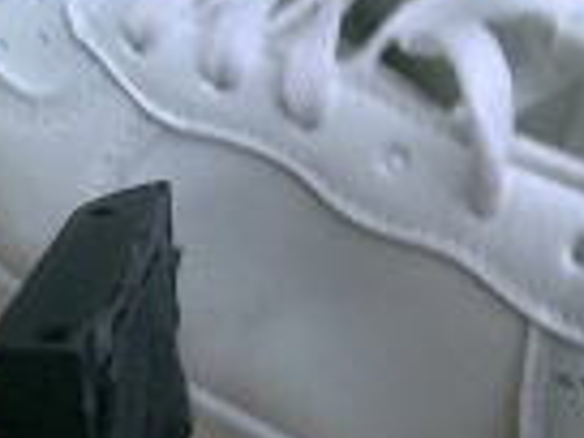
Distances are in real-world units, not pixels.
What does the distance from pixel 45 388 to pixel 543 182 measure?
93 mm

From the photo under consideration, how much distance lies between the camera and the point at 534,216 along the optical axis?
14.1 cm

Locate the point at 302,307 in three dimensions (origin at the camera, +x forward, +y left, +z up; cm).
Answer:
(15.9, -0.2, -1.5)

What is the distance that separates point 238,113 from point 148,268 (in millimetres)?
67

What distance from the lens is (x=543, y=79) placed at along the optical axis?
171 mm

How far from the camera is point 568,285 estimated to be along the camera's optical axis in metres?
0.139

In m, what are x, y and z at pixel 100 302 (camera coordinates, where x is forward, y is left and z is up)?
(0.079, 0.016, -0.007)

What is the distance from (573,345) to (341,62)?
59mm

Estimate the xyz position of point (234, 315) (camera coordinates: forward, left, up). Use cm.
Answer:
(16.3, 1.0, -1.7)

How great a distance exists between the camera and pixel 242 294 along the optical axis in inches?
6.36

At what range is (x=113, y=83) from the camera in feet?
0.531

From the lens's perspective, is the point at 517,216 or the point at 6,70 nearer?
the point at 517,216

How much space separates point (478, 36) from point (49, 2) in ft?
0.251

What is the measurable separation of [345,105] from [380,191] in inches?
0.61

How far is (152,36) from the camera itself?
6.34 inches

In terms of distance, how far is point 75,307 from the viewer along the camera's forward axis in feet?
0.257

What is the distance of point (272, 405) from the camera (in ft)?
0.555

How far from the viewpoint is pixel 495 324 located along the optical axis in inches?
5.71

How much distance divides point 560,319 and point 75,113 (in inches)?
3.46
